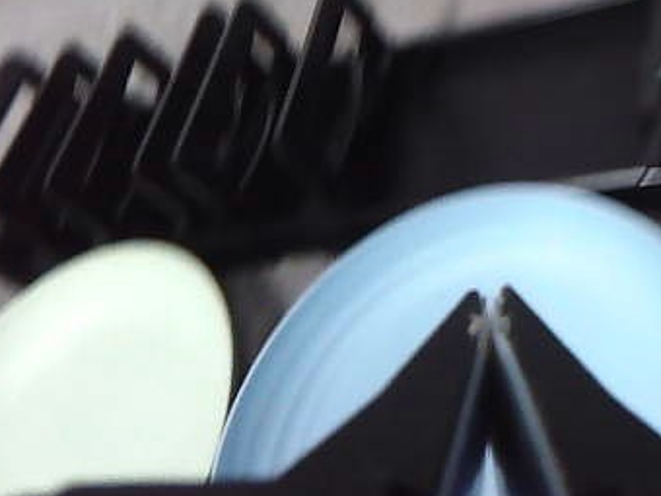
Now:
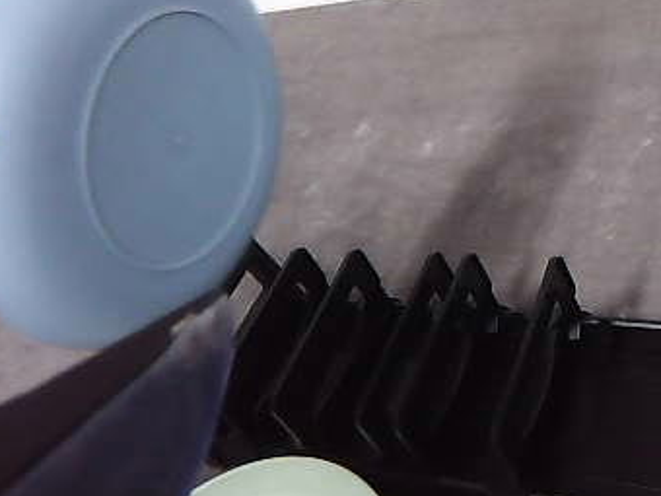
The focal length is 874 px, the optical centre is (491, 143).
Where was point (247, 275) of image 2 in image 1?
[29, 94]
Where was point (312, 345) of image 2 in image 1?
[91, 125]
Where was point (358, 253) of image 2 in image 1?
[135, 29]
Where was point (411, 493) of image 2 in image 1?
[233, 254]
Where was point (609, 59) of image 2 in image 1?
out of view
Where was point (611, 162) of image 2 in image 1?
out of view
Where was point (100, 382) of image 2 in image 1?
on the gripper
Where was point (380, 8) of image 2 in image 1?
out of view
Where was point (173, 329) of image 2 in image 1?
on the gripper
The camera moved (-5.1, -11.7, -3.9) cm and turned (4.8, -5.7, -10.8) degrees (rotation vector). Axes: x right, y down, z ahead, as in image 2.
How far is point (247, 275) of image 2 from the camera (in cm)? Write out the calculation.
Same point in image 1: (29, 94)
Lens distortion: small
Without the rotation = (29, 94) rotated by (-4.8, 5.7, 10.8) degrees = (146, 94)
Shift in y = 94 − 275 = -181 px
Pixels from centre = 94 − 143 = -49 px
Depth = (focal length × move down − pixels from centre × move ahead) / shift = (874 × (-11.7) − (-49) × (-3.9)) / (-181) = (-10225.8 − 191.1) / (-181) = -10416.9 / (-181) = 57.6 cm
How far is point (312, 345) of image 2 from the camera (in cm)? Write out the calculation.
Same point in image 1: (91, 125)
Lens distortion: small
Without the rotation = (91, 125) rotated by (-4.8, 5.7, 10.8) degrees = (195, 133)
Shift in y = 133 − 345 = -212 px
Pixels from centre = 133 − 143 = -10 px
Depth = (focal length × move down − pixels from centre × move ahead) / shift = (874 × (-11.7) − (-10) × (-3.9)) / (-212) = (-10225.8 − 39) / (-212) = -10264.8 / (-212) = 48.4 cm
